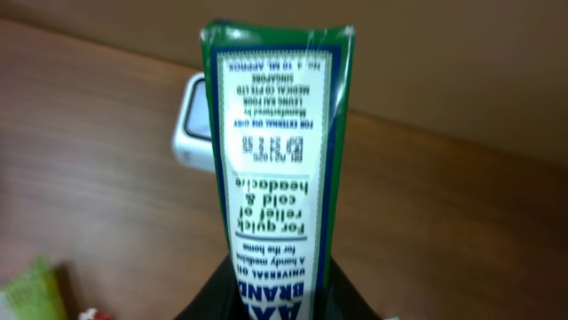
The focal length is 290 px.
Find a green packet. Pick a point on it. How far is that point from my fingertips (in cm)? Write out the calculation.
Where the fingertips would meet: pixel (280, 265), depth ~ 9.5 cm
Green packet: pixel (279, 69), depth ~ 5.8 cm
Forward = object depth - fingertip depth = 5.8 - 9.5 = -3.7 cm
Right of the fingertips ~ 0.0 cm
Down from the fingertips ~ -5.3 cm
Straight-line distance = sqrt(forward**2 + right**2 + down**2) = sqrt((-3.7)**2 + 0.0**2 + (-5.3)**2) = 6.5 cm
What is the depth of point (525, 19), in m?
0.285
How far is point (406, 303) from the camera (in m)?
0.394
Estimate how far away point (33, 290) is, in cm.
33.7
